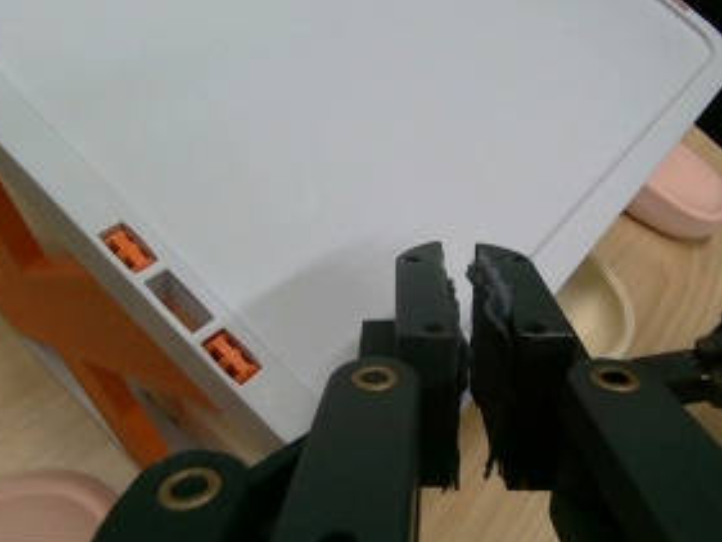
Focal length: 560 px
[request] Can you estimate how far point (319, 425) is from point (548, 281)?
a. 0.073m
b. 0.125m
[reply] a
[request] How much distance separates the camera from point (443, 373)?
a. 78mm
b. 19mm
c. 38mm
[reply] a
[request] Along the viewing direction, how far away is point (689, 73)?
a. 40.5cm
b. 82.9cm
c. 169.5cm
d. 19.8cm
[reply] d
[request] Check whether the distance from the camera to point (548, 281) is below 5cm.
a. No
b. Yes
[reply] a
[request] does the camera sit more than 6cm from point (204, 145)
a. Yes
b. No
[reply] a
